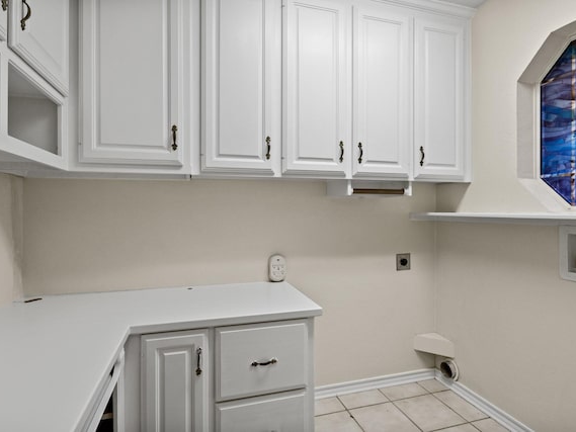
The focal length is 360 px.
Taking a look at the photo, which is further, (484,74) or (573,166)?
(484,74)

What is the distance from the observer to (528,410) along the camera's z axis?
6.04 feet

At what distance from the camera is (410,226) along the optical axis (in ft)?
7.96

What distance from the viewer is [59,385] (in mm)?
866

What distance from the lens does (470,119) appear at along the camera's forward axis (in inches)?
84.6

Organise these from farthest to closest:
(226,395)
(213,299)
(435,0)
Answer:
(435,0) > (213,299) > (226,395)

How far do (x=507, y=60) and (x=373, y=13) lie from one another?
30.8 inches

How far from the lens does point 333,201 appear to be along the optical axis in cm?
225

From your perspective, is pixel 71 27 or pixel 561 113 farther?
pixel 561 113

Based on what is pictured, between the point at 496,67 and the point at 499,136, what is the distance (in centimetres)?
39

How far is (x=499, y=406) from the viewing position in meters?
2.02

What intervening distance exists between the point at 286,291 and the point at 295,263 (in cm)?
33

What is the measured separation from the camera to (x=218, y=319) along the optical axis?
1.41 metres

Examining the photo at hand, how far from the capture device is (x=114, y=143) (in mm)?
1546

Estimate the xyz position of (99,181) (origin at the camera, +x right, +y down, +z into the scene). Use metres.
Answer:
(-0.98, -0.18, 1.85)

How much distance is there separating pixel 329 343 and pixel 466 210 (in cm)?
119

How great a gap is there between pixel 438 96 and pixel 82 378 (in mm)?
2134

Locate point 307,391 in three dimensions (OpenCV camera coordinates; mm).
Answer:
(83, 751, 1526)

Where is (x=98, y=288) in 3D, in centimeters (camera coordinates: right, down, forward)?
(-99, 38, 186)

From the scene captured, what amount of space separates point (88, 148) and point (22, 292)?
0.85 meters

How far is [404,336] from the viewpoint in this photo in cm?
243

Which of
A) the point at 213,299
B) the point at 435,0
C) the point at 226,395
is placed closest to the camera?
the point at 226,395

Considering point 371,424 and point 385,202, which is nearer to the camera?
point 371,424
